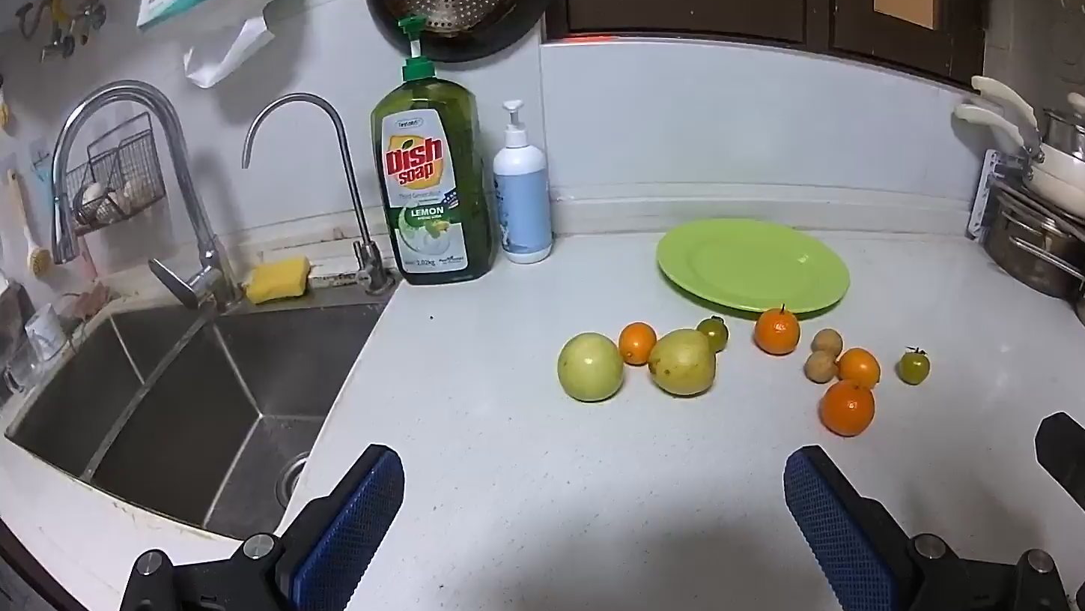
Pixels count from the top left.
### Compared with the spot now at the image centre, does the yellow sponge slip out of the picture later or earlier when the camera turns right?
earlier

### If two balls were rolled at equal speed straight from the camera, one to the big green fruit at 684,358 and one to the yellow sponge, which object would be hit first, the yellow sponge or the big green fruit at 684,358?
the big green fruit

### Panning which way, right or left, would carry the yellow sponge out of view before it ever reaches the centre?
right

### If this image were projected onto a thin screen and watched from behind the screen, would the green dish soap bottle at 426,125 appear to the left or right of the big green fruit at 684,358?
right

